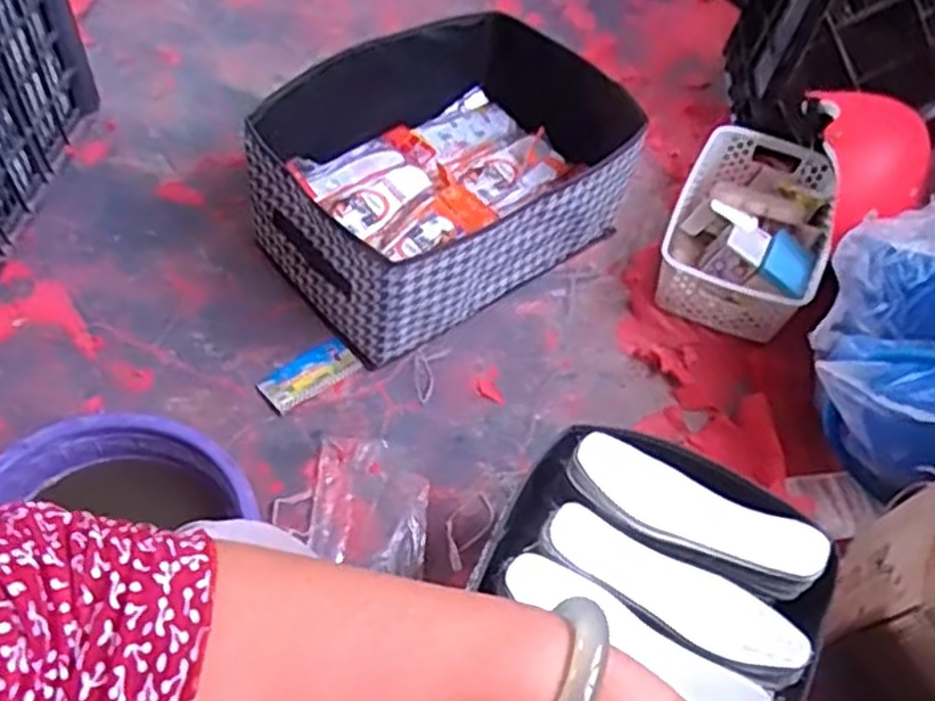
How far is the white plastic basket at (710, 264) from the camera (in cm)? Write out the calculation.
Endpoints: (784, 139), (719, 333)
True size ≈ 27.5 cm
Size in pixels = √((784 - 719)² + (333 - 139)²) = 205 px
Focal length ≈ 820 px
Distance from the camera = focal length × true size / size in pixels = 820 × 27.5 / 205 = 110.0 cm
